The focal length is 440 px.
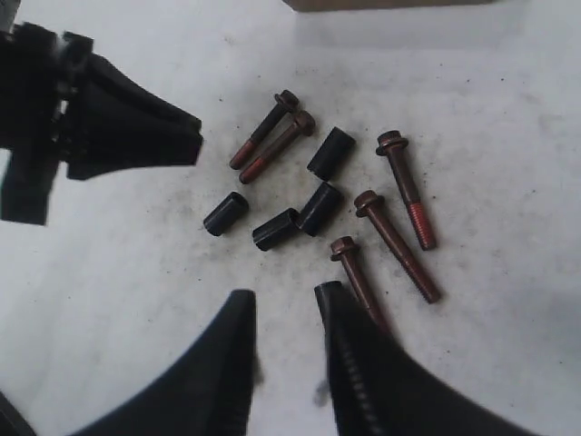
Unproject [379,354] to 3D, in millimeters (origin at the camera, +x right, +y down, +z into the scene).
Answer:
(17, 29, 84)

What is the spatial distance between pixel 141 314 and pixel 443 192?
0.265 metres

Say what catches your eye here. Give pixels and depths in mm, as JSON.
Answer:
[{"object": "bolt", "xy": [359, 282], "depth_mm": 265}]

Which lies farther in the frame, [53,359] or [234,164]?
[53,359]

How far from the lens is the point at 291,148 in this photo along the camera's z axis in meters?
0.326

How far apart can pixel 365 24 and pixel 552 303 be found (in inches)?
8.33

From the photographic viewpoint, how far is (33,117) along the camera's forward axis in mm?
215

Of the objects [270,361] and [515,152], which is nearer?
[515,152]

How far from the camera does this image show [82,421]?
39.0 cm

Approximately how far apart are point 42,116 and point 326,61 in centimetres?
19.2

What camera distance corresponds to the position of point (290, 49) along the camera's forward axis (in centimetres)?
34.8

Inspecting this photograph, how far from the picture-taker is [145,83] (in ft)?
1.458

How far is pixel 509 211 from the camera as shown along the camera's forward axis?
23.8 centimetres

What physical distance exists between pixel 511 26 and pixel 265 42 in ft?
0.604

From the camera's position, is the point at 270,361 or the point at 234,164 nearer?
the point at 270,361

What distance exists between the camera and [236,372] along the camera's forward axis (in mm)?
82

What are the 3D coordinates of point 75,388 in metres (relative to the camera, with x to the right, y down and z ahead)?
(-0.193, 0.171, 0.404)

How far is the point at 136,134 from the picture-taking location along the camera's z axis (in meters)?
0.250
